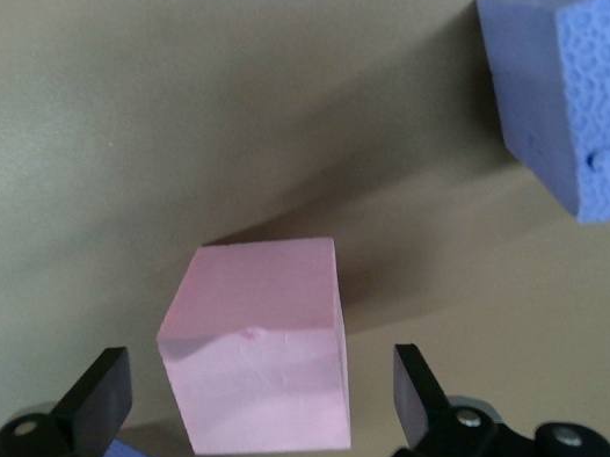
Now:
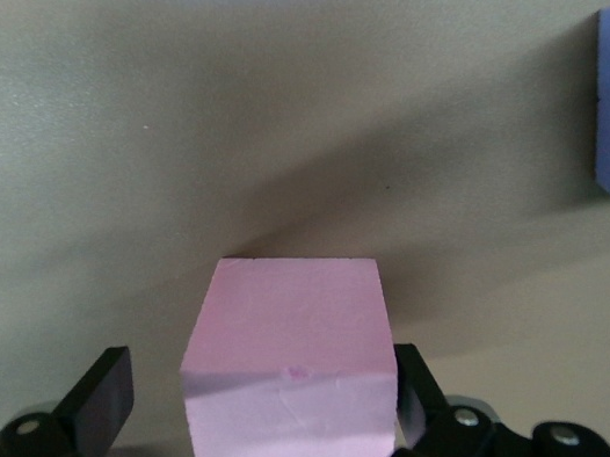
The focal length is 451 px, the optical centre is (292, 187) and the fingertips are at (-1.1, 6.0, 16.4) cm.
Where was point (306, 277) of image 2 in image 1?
[270, 257]
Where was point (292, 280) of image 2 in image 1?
[257, 260]
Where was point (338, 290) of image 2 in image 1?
[294, 266]
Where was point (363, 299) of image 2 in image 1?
[316, 271]
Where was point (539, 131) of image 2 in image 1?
[449, 106]
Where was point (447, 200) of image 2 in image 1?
[382, 176]
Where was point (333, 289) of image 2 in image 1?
[292, 264]
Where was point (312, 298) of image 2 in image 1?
[271, 274]
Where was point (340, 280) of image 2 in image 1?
[299, 256]
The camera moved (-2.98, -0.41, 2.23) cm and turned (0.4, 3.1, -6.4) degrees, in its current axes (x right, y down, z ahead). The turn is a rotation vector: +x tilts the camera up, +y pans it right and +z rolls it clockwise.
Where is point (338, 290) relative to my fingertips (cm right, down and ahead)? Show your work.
In image 1: (294, 266)
Lens distortion: small
With the camera's turn undone = (294, 266) rotated by (-0.4, -3.1, 6.4) degrees = (261, 268)
Shift in x = 261 - 338 = -77 px
Pixels from centre = 261 - 292 = -31 px
Depth = (focal length * move right - pixels from centre * move ahead) / shift = (451 * (-2.98) - (-31) * 2.23) / (-77) = (-1343.98 - (-69.13)) / (-77) = -1274.85 / (-77) = 16.6 cm
Right of the camera = (x - centre x) * depth / focal length = (338 - 292) * 16.6 / 451 = 1.7 cm
Down from the camera = (y - centre y) * depth / focal length = (290 - 187) * 16.6 / 451 = 3.8 cm
From the fingertips = (right, down, depth) - fingertips = (1.7, 3.8, 16.6) - (-1.1, 6.0, 16.4) = (2.8, -2.2, 0.2) cm
Is that point where the fingertips would close? no
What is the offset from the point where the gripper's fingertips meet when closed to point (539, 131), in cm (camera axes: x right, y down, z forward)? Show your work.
In image 1: (449, 106)
Lens distortion: small
With the camera's turn undone = (449, 106) rotated by (-0.4, -3.1, 6.4) degrees = (430, 127)
Shift in x = 430 - 539 = -109 px
Pixels from centre = 430 - 292 = 138 px
Depth = (focal length * move right - pixels from centre * move ahead) / shift = (451 * (-2.98) - 138 * 2.23) / (-109) = (-1343.98 - 307.74) / (-109) = -1651.72 / (-109) = 15.2 cm
Right of the camera = (x - centre x) * depth / focal length = (539 - 292) * 15.2 / 451 = 8.3 cm
Down from the camera = (y - centre y) * depth / focal length = (131 - 187) * 15.2 / 451 = -1.9 cm
From the fingertips = (right, down, depth) - fingertips = (8.3, -1.9, 15.2) - (-1.1, 6.0, 16.4) = (9.4, -7.9, -1.2) cm
Is that point where the fingertips would close? no
